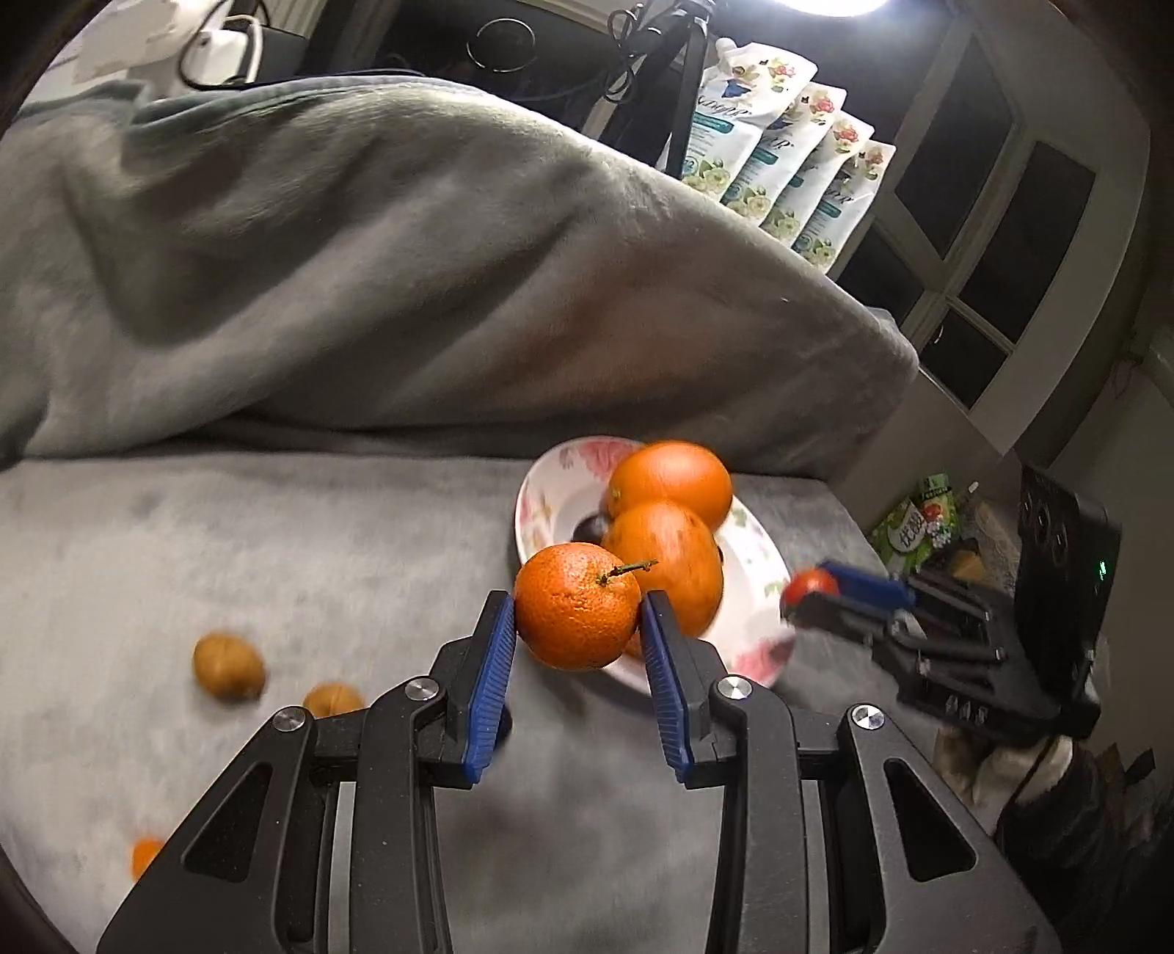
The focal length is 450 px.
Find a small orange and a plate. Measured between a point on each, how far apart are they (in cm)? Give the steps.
Small orange: pixel (682, 472), depth ~ 24.1 cm
Plate: pixel (564, 485), depth ~ 25.8 cm
Gap in the image plane ~ 6.5 cm
Depth gap = 25.8 - 24.1 = 1.7 cm
Distance = sqrt(gap in the image plane**2 + depth gap**2) = sqrt(6.5**2 + 1.7**2) = 6.7 cm
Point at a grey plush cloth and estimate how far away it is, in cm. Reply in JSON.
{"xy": [417, 266], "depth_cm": 17.5}
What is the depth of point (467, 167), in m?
0.161
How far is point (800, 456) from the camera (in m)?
0.417
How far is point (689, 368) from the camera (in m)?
0.284
